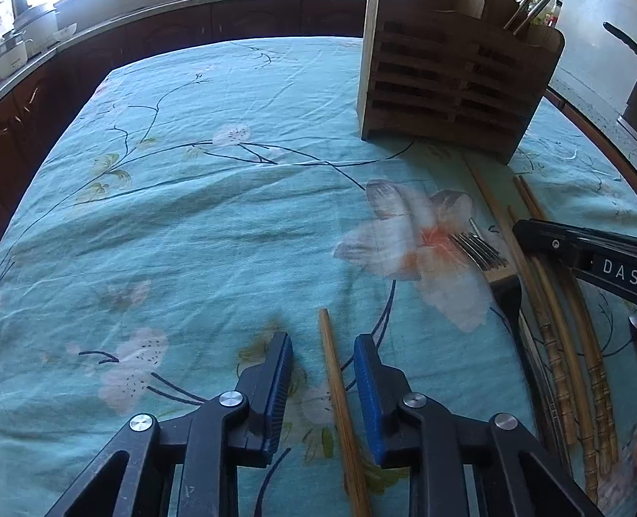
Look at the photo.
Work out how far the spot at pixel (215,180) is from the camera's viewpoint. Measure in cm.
19.5 centimeters

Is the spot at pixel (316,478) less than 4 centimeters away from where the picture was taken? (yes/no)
No

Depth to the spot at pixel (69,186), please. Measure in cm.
19.2 centimeters

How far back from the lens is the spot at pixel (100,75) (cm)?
89.6 centimeters

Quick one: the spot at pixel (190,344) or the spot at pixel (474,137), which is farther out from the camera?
The spot at pixel (474,137)

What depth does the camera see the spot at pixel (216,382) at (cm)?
12.1 centimeters

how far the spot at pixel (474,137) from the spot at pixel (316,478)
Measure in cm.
27.2 centimeters

